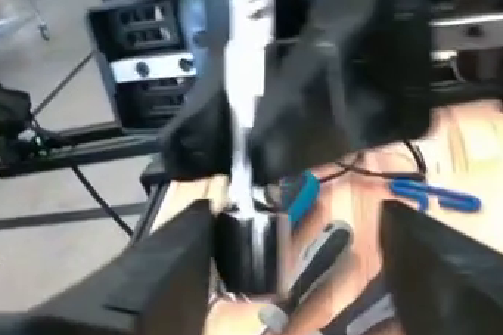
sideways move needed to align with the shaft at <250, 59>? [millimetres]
Left 12 millimetres

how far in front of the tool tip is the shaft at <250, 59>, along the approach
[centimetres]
Around 2.2 centimetres

